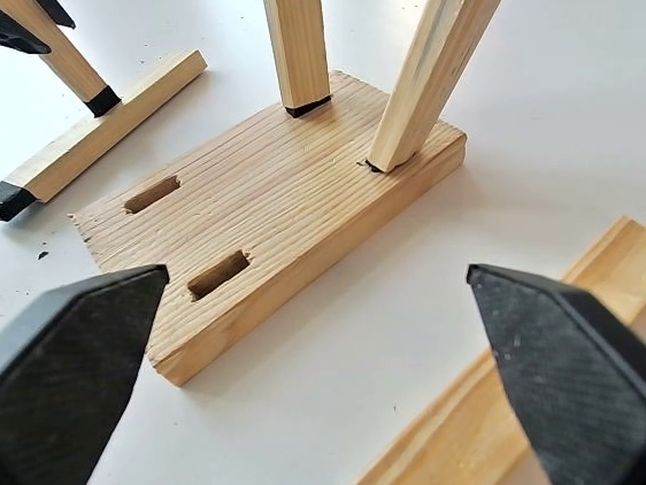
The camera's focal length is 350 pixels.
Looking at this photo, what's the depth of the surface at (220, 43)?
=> approximately 0.408 m
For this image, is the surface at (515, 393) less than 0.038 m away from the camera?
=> no
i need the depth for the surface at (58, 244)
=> approximately 0.252 m
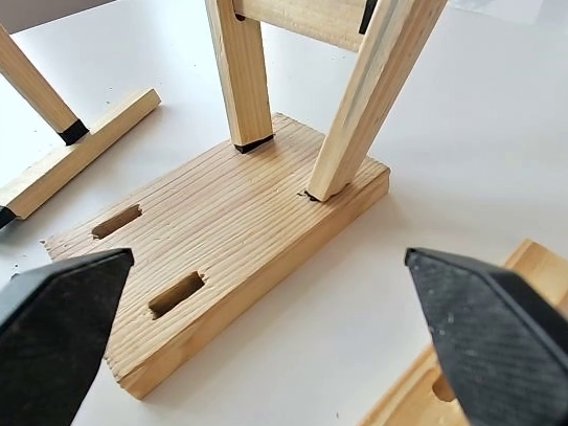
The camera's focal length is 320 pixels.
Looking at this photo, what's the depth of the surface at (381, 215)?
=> approximately 0.250 m
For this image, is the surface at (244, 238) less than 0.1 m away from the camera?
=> no
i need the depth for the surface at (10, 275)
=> approximately 0.239 m
